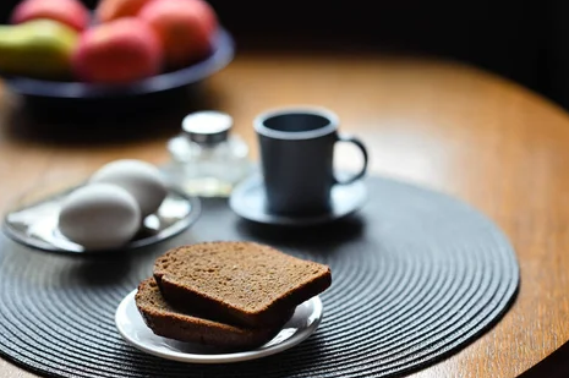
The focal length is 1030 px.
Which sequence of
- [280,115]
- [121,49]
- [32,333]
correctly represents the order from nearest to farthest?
[32,333] → [280,115] → [121,49]

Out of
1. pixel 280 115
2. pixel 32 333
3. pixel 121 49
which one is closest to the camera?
pixel 32 333

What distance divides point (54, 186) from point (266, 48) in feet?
2.09

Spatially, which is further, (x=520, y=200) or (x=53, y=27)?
(x=53, y=27)

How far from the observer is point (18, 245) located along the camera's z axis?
104cm

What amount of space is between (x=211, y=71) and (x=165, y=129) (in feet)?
0.40

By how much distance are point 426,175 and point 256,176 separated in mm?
206

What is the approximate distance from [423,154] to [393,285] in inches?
14.5

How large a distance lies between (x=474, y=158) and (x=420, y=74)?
0.34 m

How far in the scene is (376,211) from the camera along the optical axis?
1.10 m

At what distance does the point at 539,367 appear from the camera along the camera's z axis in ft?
2.64

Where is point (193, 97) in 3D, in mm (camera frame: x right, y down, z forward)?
(-132, -134, 1503)

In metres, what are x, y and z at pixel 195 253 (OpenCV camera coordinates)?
(-0.08, 0.06, 0.91)

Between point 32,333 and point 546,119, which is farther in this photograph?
point 546,119

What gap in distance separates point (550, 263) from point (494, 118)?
0.45 m

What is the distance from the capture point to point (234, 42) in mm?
1737

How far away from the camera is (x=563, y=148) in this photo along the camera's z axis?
1.28 meters

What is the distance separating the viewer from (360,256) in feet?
3.28

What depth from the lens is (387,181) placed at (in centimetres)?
118

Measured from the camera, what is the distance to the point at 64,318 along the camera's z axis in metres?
0.89

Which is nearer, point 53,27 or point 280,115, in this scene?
point 280,115

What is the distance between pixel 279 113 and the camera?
110cm

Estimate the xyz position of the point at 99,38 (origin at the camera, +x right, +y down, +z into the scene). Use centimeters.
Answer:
(-25, -20, 139)
